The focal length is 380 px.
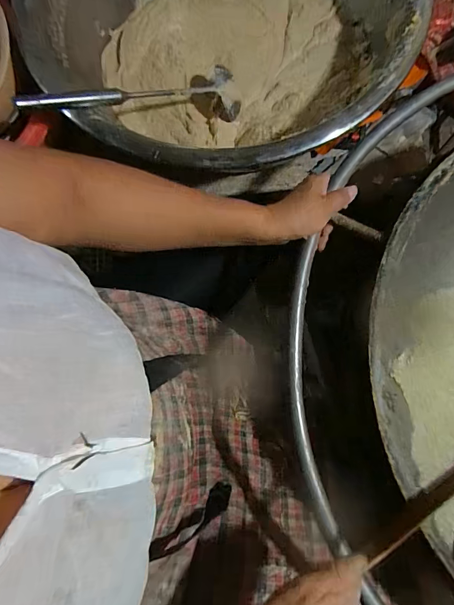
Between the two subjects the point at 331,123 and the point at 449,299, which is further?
the point at 331,123

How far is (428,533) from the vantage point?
0.35m

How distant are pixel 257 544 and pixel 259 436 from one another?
0.14m

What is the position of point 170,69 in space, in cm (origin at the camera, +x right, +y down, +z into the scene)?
(-9.0, -42.2, 67.5)

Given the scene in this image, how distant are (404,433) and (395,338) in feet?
0.32

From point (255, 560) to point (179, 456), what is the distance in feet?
0.57

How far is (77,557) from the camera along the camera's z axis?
0.22 meters

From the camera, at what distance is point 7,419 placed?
8.26 inches

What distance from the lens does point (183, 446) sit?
42.2 cm

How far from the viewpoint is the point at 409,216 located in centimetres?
40.9

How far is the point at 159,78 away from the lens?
0.68 m

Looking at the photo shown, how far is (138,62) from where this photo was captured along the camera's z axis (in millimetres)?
698

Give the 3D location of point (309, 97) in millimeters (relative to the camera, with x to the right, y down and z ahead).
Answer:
(150, -359, 619)

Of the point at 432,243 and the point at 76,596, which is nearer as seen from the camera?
the point at 76,596

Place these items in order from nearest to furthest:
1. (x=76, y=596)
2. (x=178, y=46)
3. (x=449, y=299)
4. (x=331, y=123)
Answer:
(x=76, y=596), (x=449, y=299), (x=331, y=123), (x=178, y=46)

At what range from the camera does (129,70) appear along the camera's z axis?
698 mm

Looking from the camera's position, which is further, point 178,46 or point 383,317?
point 178,46

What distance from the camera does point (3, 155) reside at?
1.033 feet

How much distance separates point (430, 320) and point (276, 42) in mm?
610

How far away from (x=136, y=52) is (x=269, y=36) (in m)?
0.25

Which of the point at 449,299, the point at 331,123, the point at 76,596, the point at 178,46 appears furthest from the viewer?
the point at 178,46

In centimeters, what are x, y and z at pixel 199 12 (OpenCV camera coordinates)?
(-4.1, -53.3, 67.2)

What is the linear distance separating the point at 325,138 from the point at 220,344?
0.33 m
